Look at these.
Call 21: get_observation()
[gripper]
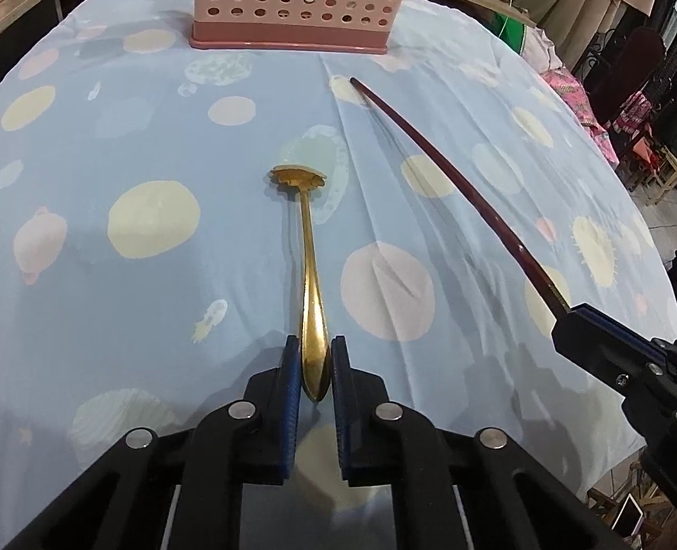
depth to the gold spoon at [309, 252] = 14.7cm
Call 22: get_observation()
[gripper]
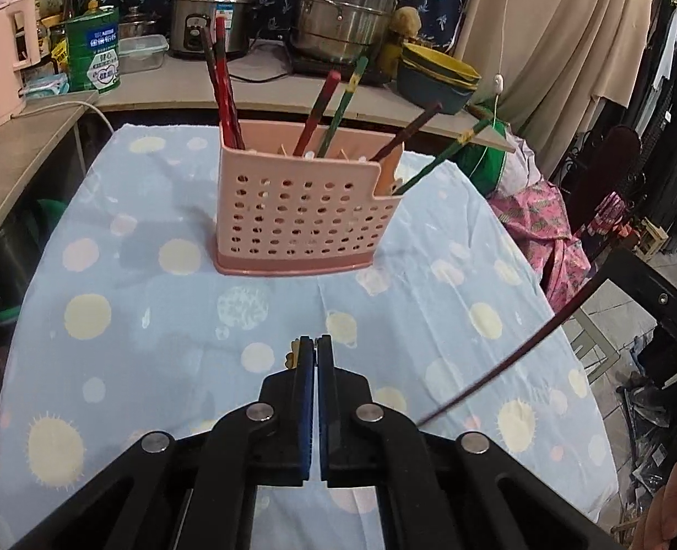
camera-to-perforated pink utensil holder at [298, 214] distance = 30.4cm
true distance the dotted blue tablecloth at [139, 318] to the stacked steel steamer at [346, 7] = 80.6cm
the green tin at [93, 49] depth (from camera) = 43.3cm
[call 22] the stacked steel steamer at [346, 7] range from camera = 63.5cm
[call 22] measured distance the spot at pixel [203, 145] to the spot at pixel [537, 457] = 62.8cm
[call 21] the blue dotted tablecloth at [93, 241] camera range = 12.7cm
